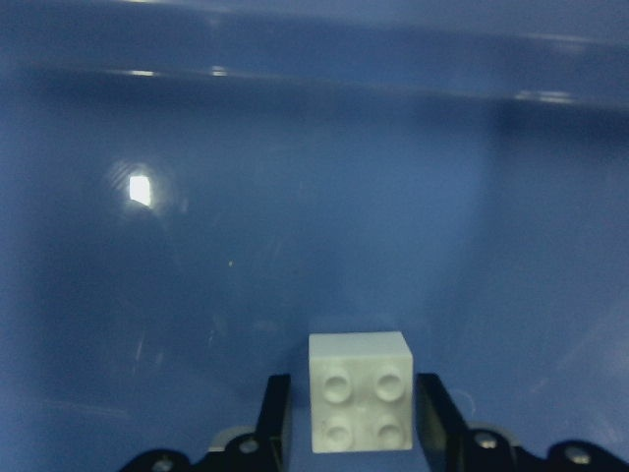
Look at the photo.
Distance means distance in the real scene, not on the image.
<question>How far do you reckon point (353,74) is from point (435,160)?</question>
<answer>Approx. 3.8 centimeters.</answer>
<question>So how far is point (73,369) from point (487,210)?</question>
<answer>Approx. 15.3 centimeters.</answer>
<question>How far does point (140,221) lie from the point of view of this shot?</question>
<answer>Approx. 15.1 centimeters.</answer>
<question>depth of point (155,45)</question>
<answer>Approx. 13.3 centimeters.</answer>
